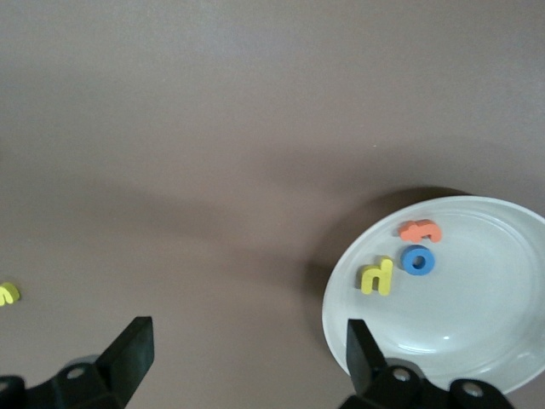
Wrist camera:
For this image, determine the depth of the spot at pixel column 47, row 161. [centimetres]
Approx. 28 centimetres.

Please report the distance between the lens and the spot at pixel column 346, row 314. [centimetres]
Approx. 29 centimetres.

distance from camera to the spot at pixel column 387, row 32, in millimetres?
Approx. 229 millimetres.

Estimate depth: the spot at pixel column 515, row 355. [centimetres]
Approx. 28 centimetres.

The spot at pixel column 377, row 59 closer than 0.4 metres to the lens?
Yes.

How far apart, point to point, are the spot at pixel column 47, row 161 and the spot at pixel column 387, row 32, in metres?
Approx. 0.29 metres.

